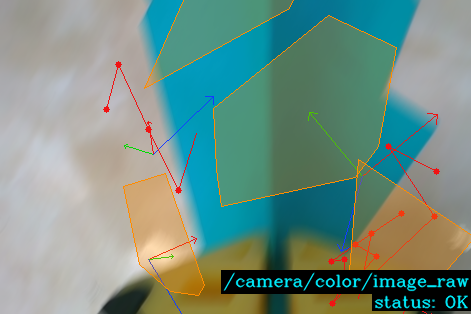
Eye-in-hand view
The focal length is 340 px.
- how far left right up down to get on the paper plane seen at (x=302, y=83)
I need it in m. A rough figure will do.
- Right 0.01m, then up 0.04m
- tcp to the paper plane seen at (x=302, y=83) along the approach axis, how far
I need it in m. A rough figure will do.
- 0.03m
